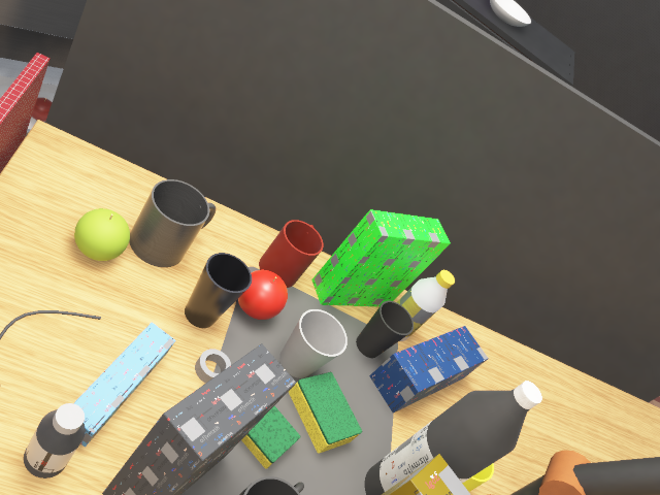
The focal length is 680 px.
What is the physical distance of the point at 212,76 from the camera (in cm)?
120.5

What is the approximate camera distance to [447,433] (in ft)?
2.855

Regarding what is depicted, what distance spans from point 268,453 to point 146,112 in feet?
2.244

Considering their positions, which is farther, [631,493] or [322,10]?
[322,10]

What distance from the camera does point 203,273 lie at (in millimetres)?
961

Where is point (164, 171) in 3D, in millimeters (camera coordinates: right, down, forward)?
(-331, -152, 1357)

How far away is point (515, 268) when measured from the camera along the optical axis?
58.27 inches

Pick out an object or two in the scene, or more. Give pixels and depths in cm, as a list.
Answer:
- bottle [460, 436]: 85.2 cm
- box [122, 378]: 86.1 cm

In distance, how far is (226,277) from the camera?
1.019 metres

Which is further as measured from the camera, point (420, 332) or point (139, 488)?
point (420, 332)

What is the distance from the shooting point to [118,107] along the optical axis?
126.2cm

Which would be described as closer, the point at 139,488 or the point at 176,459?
the point at 176,459

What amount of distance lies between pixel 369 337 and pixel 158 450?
508 millimetres

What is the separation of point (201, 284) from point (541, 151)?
2.276 ft

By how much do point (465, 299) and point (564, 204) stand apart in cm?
32.9

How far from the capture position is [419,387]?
1.078 metres

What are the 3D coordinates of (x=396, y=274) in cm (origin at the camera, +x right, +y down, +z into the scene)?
(11.6, 4.8, 118.8)

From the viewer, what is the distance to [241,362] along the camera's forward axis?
2.491ft
